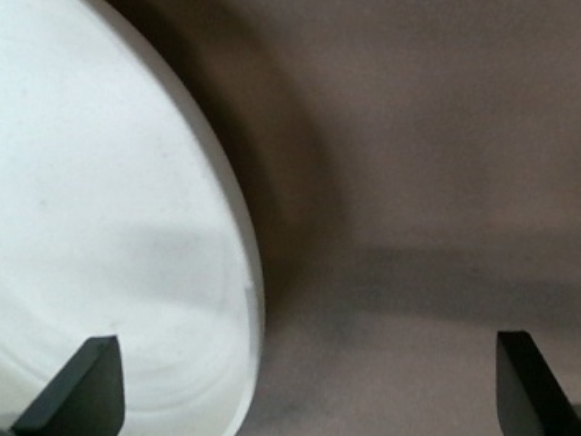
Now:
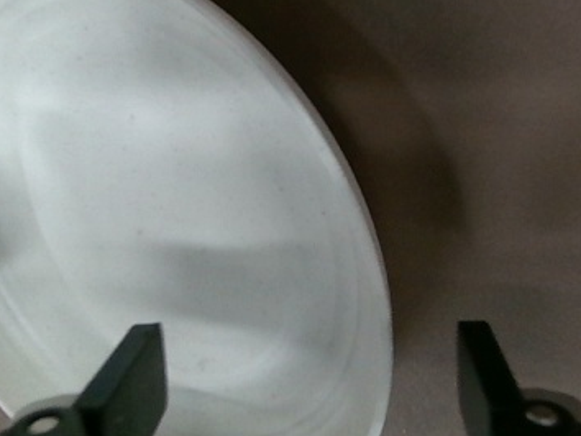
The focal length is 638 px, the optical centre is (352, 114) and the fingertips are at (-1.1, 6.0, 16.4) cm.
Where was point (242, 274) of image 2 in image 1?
[138, 238]
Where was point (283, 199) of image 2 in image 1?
[167, 165]
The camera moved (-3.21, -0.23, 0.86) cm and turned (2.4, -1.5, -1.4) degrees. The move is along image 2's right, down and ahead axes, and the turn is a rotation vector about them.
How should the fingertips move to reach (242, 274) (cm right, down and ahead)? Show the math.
Same point in image 1: (138, 238)
Lens distortion: small
Corrected for the turn = (138, 238) rotated by (-2.4, 1.5, 1.4) degrees = (151, 260)
Parallax in x = 151 - 242 = -91 px
Pixels from centre = 151 - 352 = -201 px
Depth = (focal length * move right - pixels from centre * move ahead) / parallax = (638 * (-3.21) - (-201) * 0.86) / (-91) = (-2047.98 - (-172.86)) / (-91) = -1875.12 / (-91) = 20.6 cm
Right of the camera = (x - centre x) * depth / focal length = (242 - 352) * 20.6 / 638 = -3.6 cm
Down from the camera = (y - centre y) * depth / focal length = (274 - 114) * 20.6 / 638 = 5.2 cm
From the fingertips = (right, down, depth) - fingertips = (-3.6, 5.2, 20.6) - (-1.1, 6.0, 16.4) = (-2.5, -0.8, 4.2) cm
Between the fingers? no
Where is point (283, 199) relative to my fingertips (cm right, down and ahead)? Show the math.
Same point in image 1: (167, 165)
Lens distortion: small
Corrected for the turn = (167, 165) rotated by (-2.4, 1.5, 1.4) degrees = (183, 187)
Parallax in x = 183 - 283 = -100 px
Pixels from centre = 183 - 352 = -169 px
Depth = (focal length * move right - pixels from centre * move ahead) / parallax = (638 * (-3.21) - (-169) * 0.86) / (-100) = (-2047.98 - (-145.34)) / (-100) = -1902.64 / (-100) = 19.0 cm
Right of the camera = (x - centre x) * depth / focal length = (283 - 352) * 19.0 / 638 = -2.1 cm
Down from the camera = (y - centre y) * depth / focal length = (199 - 114) * 19.0 / 638 = 2.5 cm
From the fingertips = (right, down, depth) - fingertips = (-2.1, 2.5, 19.0) - (-1.1, 6.0, 16.4) = (-1.0, -3.5, 2.6) cm
Between the fingers? no
